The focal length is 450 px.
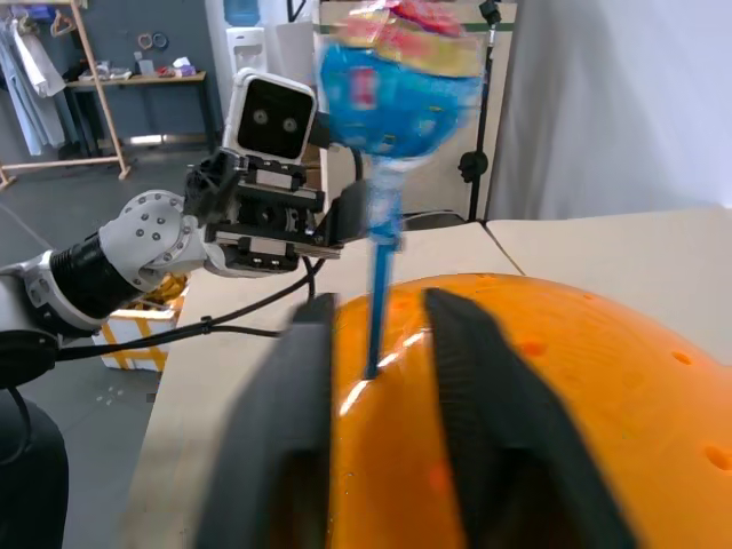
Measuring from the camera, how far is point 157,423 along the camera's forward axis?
0.343 metres

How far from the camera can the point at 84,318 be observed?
0.986 ft

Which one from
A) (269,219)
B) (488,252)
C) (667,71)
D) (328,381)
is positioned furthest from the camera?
(667,71)

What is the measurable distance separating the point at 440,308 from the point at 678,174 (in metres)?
1.090

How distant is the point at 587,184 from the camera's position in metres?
1.253

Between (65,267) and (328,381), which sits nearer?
(328,381)

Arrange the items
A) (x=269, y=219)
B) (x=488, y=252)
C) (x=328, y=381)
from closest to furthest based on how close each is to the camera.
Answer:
(x=328, y=381)
(x=269, y=219)
(x=488, y=252)

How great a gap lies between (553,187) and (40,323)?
1414 mm

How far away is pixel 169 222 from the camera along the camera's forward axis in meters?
0.287

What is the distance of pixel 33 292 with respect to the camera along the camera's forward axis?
0.954 ft

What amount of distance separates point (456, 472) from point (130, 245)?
275mm

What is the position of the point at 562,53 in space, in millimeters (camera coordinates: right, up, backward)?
(535, 584, -1181)

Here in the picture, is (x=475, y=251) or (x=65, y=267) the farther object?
(x=475, y=251)

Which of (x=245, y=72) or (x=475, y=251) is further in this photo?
(x=475, y=251)

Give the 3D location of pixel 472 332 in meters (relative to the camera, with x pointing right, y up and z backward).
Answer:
(0.020, -0.010, -0.080)

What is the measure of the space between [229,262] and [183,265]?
0.299 feet

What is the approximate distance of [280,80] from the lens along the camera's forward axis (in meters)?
0.235

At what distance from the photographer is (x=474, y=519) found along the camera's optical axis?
0.225ft

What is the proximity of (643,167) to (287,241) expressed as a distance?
1.083m

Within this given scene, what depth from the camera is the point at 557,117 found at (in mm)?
1282

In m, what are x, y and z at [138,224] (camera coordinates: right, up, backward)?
(-0.141, 0.031, -0.287)

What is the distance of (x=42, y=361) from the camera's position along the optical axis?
0.961 feet

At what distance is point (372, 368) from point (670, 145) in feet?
3.579
